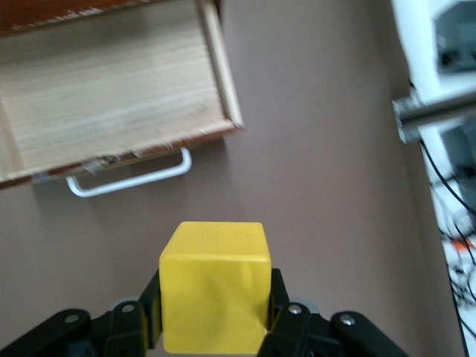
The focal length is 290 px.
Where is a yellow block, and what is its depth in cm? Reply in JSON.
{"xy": [213, 263], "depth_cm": 12.5}
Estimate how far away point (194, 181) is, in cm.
53.5
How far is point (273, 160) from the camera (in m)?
0.546
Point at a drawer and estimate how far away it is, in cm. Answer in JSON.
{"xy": [128, 85], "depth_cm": 40.4}
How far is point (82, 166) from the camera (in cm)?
35.2
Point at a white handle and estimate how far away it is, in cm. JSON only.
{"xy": [181, 169], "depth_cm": 45.2}
